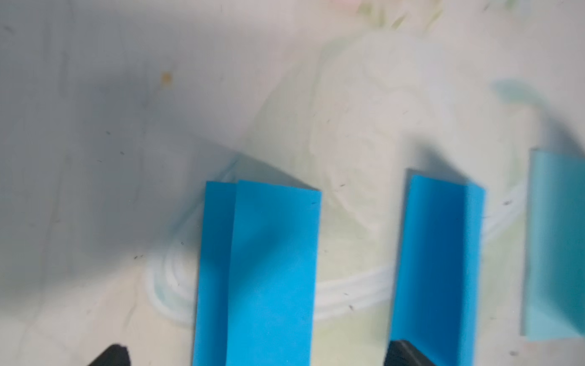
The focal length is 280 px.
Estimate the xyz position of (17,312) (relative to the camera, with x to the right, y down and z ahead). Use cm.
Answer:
(-11.4, 5.0, 10.3)

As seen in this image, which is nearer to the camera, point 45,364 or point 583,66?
point 45,364

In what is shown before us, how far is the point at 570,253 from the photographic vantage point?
0.742 ft

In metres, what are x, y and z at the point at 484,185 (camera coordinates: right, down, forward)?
(0.120, 0.001, 0.196)

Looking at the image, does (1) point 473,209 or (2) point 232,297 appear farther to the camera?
(1) point 473,209

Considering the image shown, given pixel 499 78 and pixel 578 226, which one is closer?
pixel 499 78

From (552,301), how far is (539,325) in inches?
0.74

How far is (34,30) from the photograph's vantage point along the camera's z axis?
4.19 inches

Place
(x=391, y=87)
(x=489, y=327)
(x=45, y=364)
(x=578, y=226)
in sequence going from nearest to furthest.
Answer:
1. (x=45, y=364)
2. (x=391, y=87)
3. (x=489, y=327)
4. (x=578, y=226)

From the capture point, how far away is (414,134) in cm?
17.6

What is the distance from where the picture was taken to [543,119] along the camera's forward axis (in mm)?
216

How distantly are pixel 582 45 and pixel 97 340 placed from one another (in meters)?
0.350

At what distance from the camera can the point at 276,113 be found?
0.145 meters

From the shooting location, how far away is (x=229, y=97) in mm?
136

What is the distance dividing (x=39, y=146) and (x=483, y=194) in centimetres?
24.3

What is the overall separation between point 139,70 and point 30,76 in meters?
0.043

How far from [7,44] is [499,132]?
0.881ft

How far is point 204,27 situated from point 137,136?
0.058 meters

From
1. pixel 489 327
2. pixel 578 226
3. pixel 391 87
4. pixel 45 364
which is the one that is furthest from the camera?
pixel 578 226

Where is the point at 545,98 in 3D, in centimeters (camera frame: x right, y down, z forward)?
(17.1, -5.4, 21.7)

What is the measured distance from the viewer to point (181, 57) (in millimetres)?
128

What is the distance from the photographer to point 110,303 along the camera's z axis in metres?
0.116

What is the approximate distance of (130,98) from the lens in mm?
120
